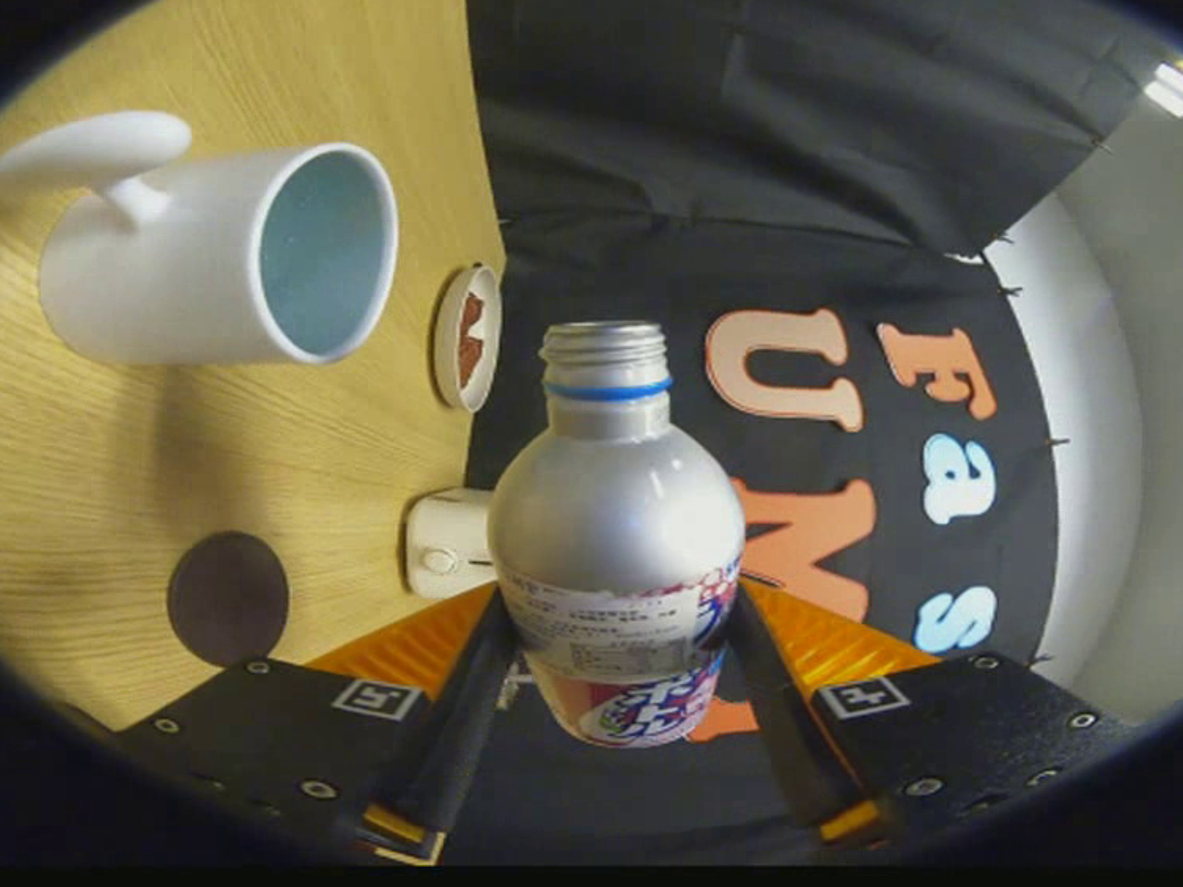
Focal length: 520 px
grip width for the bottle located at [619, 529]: 6cm.
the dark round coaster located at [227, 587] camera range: 18cm.
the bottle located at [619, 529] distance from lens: 10cm.
